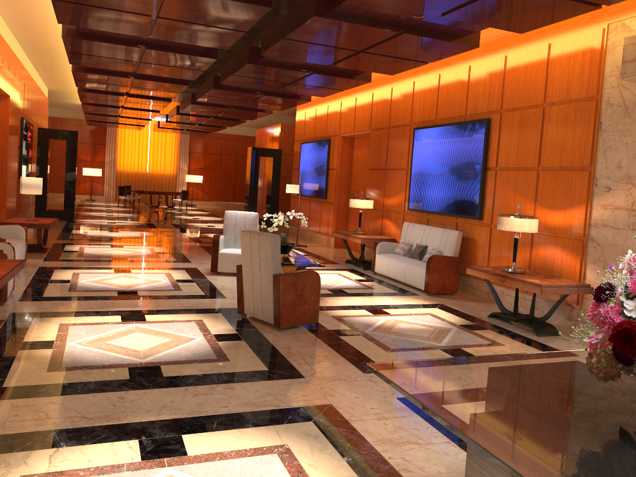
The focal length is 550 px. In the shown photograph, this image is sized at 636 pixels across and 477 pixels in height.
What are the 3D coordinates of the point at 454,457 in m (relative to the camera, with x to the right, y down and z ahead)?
(0.77, 1.36, 3.11)

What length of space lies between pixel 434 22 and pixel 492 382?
4.90m

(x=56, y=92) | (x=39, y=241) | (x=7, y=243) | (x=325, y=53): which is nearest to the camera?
(x=7, y=243)

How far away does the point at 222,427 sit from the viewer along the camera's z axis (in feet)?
10.8

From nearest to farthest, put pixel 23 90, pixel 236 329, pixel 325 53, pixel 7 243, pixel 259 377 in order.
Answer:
pixel 259 377, pixel 236 329, pixel 7 243, pixel 325 53, pixel 23 90

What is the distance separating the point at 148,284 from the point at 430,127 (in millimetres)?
5132

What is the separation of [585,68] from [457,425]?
580 centimetres

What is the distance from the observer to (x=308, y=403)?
3.73 meters

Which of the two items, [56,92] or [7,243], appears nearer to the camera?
[7,243]

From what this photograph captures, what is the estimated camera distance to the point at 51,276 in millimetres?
7462

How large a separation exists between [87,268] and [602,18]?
7.55 m

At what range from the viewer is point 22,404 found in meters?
3.42

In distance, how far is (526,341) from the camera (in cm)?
574

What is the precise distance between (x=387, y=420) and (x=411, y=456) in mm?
467

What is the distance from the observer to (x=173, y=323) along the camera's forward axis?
217 inches

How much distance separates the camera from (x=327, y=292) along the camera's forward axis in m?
7.59

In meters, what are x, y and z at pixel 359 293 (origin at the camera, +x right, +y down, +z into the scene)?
(0.58, 1.08, 7.70)

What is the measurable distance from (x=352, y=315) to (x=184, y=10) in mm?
3886

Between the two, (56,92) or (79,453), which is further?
(56,92)

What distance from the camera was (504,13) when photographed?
17.8 ft

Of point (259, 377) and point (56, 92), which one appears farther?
point (56, 92)

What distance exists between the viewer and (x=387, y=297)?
753cm

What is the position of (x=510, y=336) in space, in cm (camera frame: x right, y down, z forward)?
(207, 128, 590)
